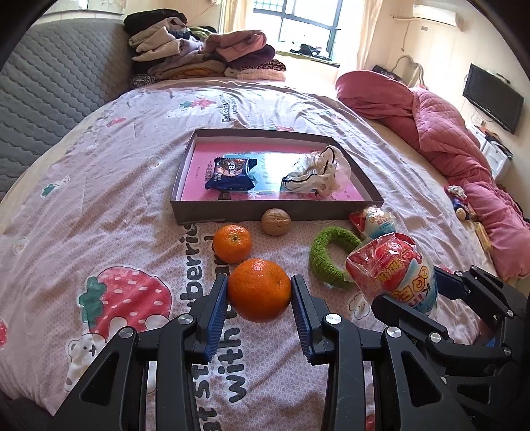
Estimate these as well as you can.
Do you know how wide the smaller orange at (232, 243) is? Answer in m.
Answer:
0.040 m
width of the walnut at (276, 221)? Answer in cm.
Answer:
3.5 cm
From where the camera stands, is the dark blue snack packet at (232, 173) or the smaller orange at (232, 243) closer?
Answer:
the smaller orange
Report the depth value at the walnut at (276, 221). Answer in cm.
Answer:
22.9 cm
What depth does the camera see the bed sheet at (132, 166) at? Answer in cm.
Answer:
30.1 cm
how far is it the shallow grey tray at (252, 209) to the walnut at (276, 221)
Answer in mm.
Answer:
34 mm
